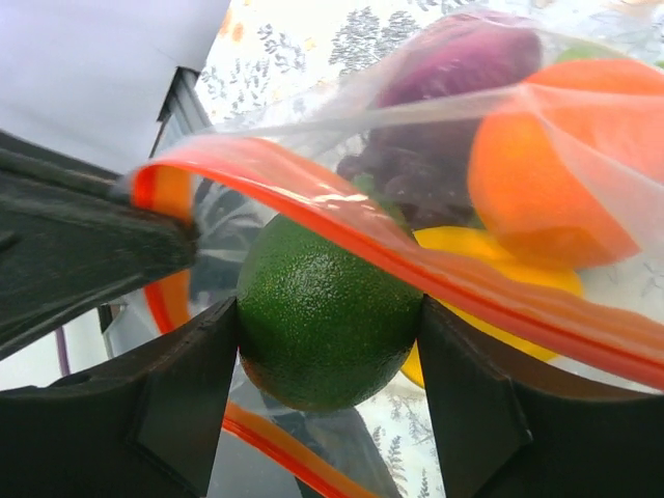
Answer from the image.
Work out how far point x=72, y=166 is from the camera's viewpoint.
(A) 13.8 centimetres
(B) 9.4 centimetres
(B) 9.4 centimetres
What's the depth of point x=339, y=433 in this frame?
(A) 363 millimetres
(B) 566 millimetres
(A) 363 millimetres
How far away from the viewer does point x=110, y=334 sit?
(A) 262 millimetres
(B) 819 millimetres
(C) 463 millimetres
(B) 819 millimetres
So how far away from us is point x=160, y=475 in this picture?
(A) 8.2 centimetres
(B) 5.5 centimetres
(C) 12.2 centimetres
(A) 8.2 centimetres
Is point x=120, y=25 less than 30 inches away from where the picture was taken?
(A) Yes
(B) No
(A) Yes
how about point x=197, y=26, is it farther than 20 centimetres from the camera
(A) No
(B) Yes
(B) Yes
